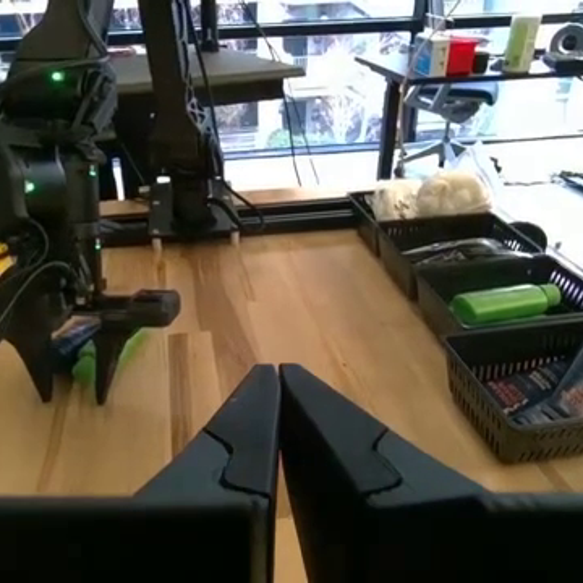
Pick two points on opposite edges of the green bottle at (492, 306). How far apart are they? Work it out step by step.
Physical size ≈ 10.3 cm
Opposite edges: (453, 312), (560, 296)
Size in the image = √((560 − 453)² + (312 − 296)²) = 108 px
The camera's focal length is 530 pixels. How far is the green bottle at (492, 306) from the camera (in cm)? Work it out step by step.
Distance from the camera = focal length × physical size / size in the image = 530 × 10.3 / 108 = 50.5 cm
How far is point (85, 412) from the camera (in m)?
0.45
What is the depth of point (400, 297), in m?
0.59
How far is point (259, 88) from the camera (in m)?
1.14
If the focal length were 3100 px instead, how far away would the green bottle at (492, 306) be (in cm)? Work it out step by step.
Distance from the camera = focal length × physical size / size in the image = 3100 × 10.3 / 108 = 295.6 cm
